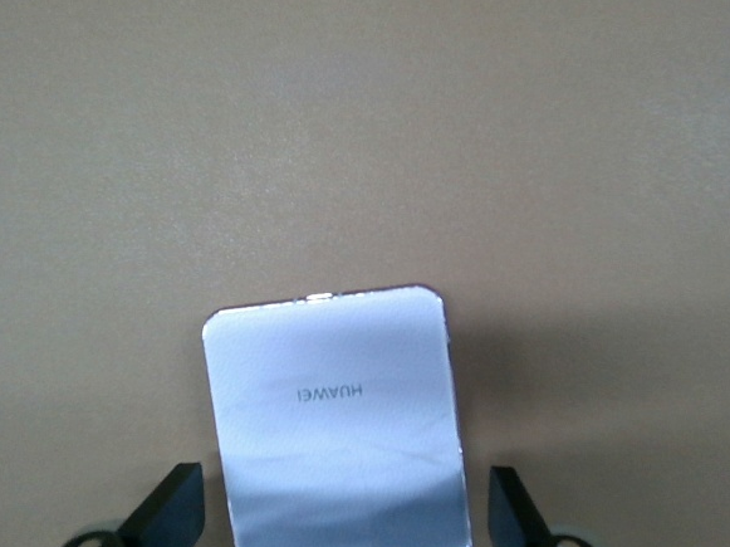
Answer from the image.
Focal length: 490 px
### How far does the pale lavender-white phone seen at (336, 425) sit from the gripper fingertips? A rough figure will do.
Around 3 centimetres.

